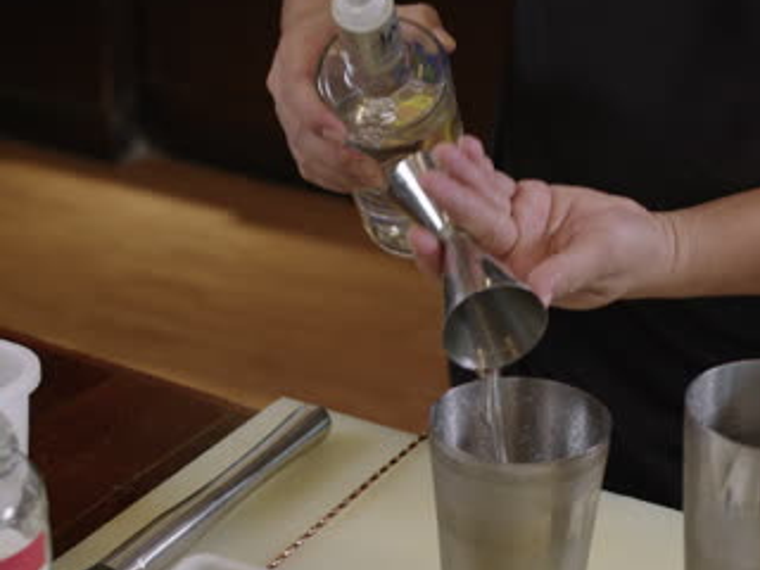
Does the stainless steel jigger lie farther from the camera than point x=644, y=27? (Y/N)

N.

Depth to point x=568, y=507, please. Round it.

1.04 m.

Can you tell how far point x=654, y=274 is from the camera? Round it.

1.17 m.

